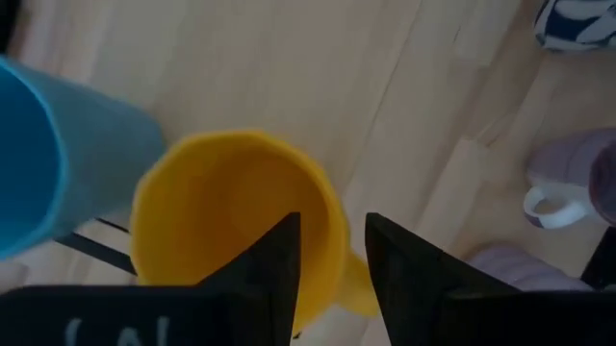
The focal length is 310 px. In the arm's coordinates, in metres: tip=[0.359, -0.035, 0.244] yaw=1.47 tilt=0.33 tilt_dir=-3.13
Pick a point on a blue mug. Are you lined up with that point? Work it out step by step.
Blue mug: pixel (82, 143)
Where the gripper would land: (328, 188)
Error right in the picture ≈ -0.112 m
Error up in the picture ≈ 0.033 m
Picture right, in the arm's axes = (cos(yaw), sin(yaw)) = (cos(1.47), sin(1.47)) = (0.101, 0.995)
Picture up, in the arm's axes = (-sin(yaw), cos(yaw)) = (-0.995, 0.101)
Move = error right × picture right + error up × picture up = -0.112 × (0.101, 0.995) + 0.033 × (-0.995, 0.101) = (-0.044, -0.108) m
New position = tip + move = (0.359, -0.035) + (-0.044, -0.108) = (0.315, -0.143) m
Length of the move = √((-0.044)² + (-0.108)²) = 0.117 m
Lined up (within 0.02 m)? 0.117 ≥ 0.02, so no
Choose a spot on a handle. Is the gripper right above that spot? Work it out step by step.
Handle: pixel (561, 217)
Where the gripper would land: (328, 188)
Error right in the picture ≈ 0.207 m
Error up in the picture ≈ -0.021 m
Picture right, in the arm's axes = (cos(yaw), sin(yaw)) = (cos(1.47), sin(1.47)) = (0.101, 0.995)
Picture up, in the arm's axes = (-sin(yaw), cos(yaw)) = (-0.995, 0.101)
Move = error right × picture right + error up × picture up = 0.207 × (0.101, 0.995) + (-0.021) × (-0.995, 0.101) = (0.042, 0.204) m
New position = tip + move = (0.359, -0.035) + (0.042, 0.204) = (0.401, 0.169) m
Length of the move = √(0.042² + 0.204²) = 0.208 m
Lined up (within 0.02 m)? 0.208 ≥ 0.02, so no
